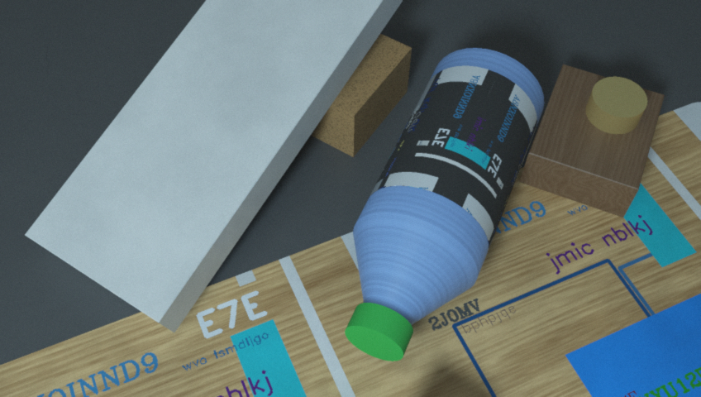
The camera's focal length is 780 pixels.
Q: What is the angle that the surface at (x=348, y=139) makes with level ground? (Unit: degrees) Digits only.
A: 90
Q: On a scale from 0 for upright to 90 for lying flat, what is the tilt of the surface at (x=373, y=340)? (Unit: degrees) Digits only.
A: 0
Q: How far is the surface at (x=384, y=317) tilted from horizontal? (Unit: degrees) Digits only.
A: 6
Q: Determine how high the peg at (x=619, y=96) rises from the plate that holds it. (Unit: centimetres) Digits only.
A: 1.5
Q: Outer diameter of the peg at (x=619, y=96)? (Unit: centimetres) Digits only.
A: 3.1
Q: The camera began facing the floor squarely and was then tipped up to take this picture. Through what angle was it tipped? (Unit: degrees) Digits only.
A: 34
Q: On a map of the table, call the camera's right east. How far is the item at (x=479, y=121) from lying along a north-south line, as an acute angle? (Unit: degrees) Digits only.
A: 23
